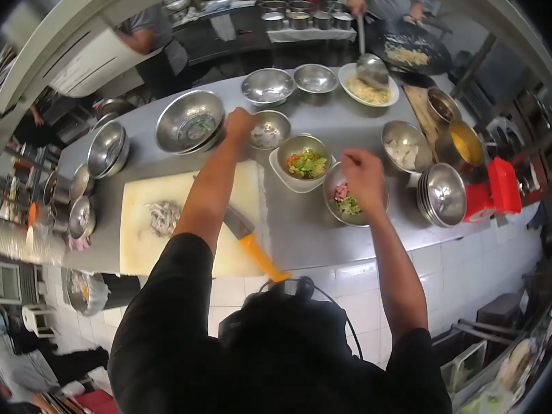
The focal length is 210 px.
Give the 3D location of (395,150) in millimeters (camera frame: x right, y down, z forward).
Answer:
(353, -168, 540)

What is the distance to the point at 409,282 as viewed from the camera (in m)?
0.284

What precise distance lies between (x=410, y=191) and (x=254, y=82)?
1.985ft

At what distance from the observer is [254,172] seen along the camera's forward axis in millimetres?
558

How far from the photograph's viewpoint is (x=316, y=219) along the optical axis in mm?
561

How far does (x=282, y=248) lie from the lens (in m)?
0.567

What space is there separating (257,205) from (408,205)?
0.447 m

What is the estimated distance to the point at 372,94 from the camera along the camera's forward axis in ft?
1.846

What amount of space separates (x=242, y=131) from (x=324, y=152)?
0.721 feet

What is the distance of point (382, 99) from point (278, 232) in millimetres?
555

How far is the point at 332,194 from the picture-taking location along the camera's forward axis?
1.746ft

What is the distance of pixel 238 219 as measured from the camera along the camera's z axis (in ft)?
1.608

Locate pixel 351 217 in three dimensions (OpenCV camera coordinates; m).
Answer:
(0.195, 0.027, 0.520)

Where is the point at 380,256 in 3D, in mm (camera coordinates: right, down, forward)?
(183, 85, 331)

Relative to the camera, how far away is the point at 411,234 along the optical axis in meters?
0.499

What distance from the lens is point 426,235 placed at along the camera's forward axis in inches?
19.60
